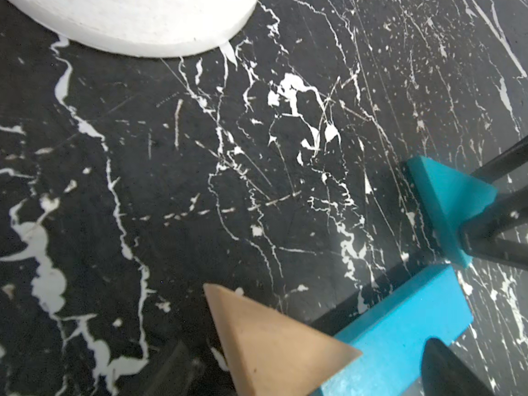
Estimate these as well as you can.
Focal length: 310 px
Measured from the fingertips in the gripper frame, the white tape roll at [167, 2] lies 58 millimetres left, 92 millimetres up and 84 millimetres forward.
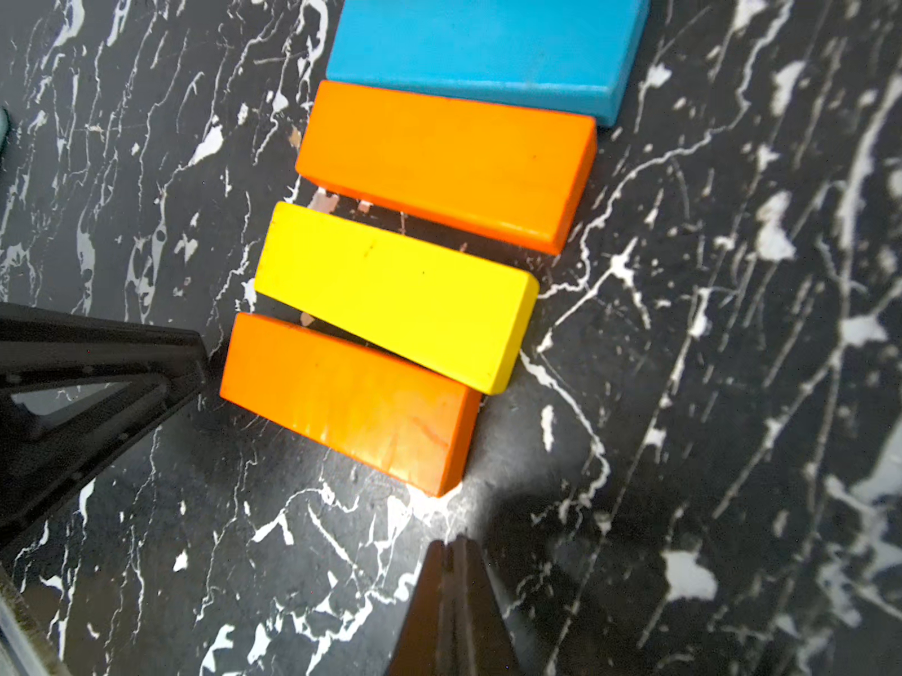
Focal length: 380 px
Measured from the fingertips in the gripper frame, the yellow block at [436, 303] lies 6 millimetres left, 52 millimetres up and 29 millimetres forward.
